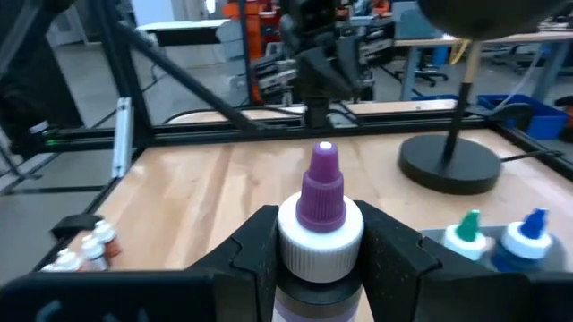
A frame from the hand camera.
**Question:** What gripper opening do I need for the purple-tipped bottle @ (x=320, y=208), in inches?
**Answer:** 0.5 in

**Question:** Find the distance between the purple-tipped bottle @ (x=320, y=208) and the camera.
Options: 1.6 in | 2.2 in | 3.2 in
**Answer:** 3.2 in

